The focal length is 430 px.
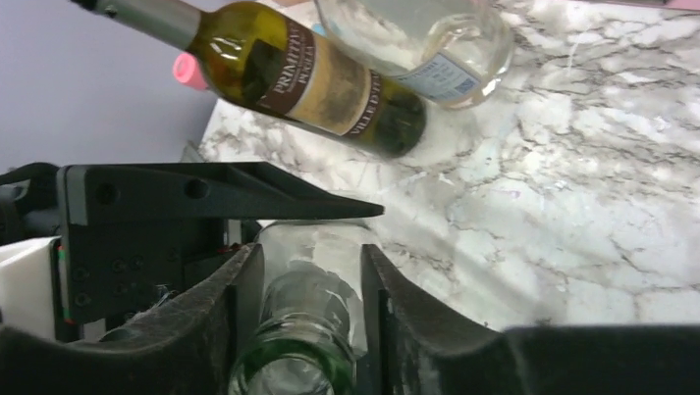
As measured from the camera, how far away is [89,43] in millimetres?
615

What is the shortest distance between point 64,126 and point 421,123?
0.571 metres

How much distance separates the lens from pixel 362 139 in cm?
37.1

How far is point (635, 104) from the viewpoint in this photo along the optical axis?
29.0 cm

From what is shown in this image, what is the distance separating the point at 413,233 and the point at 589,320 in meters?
0.156

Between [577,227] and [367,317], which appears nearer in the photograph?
[367,317]

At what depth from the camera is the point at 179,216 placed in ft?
0.542

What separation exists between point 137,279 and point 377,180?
295 millimetres

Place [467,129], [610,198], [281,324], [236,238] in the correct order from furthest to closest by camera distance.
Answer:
[467,129]
[610,198]
[236,238]
[281,324]

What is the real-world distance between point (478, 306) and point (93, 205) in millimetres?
287

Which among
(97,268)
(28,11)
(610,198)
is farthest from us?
(28,11)

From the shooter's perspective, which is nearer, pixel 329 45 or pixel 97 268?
pixel 97 268

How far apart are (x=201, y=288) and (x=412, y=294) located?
0.163 ft

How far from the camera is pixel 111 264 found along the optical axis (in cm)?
16.4

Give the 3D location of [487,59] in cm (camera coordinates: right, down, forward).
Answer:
(10.5, -10.6, 33.2)

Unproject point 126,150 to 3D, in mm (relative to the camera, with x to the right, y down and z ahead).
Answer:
(-387, -82, 716)

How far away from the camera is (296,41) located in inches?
11.51

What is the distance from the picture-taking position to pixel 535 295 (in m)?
0.312

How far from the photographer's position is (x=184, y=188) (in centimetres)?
16.5

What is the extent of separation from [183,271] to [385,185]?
0.268 metres

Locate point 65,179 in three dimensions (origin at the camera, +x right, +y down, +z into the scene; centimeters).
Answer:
(-10.3, -0.6, 14.8)

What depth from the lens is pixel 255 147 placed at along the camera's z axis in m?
0.614

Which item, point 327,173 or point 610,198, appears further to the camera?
point 327,173
